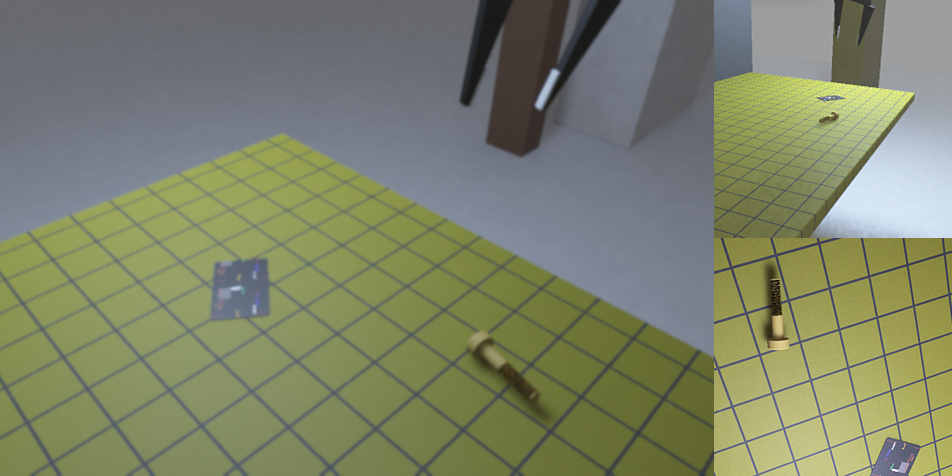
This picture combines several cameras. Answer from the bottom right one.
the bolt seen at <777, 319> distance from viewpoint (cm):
30.1
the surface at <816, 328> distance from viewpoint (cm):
33.4
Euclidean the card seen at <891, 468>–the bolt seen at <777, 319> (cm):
25.1
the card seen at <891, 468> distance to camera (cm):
40.6
